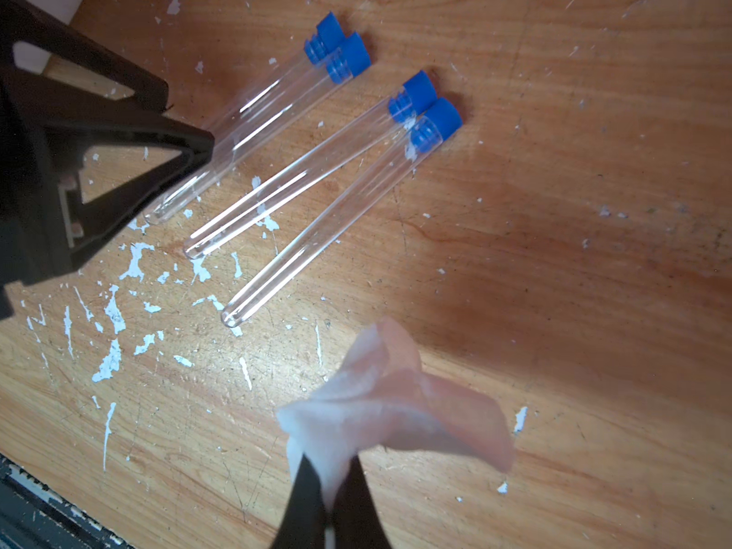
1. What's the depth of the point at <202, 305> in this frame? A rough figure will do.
It's 19 cm away.
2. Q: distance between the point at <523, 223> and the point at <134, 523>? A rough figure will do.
Best guess: 31 cm.
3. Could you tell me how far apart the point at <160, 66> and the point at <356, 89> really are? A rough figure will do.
About 13 cm apart.
